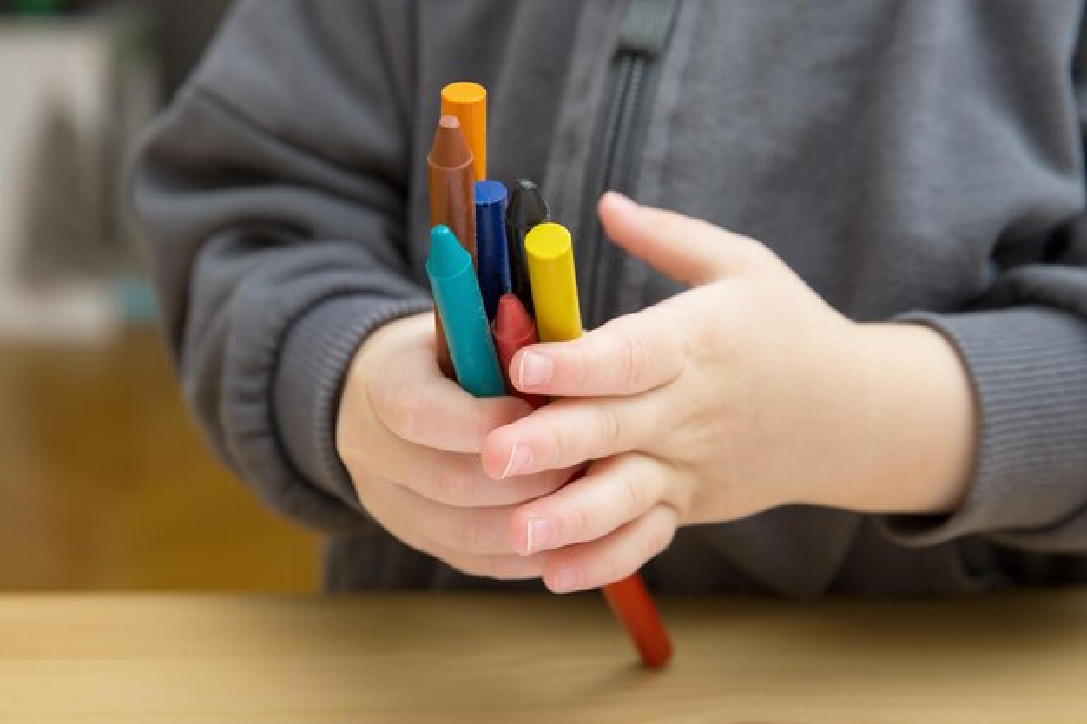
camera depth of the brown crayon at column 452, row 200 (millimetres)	451
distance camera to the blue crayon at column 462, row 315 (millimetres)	455
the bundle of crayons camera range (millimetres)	467
